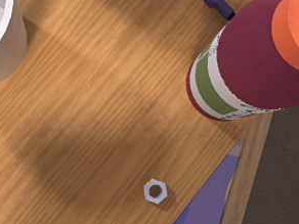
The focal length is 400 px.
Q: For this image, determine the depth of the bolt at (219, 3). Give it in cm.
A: 25.1 centimeters.
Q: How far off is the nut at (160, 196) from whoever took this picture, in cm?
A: 24.1 centimeters.
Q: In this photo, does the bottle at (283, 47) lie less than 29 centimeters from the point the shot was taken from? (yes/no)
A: Yes.
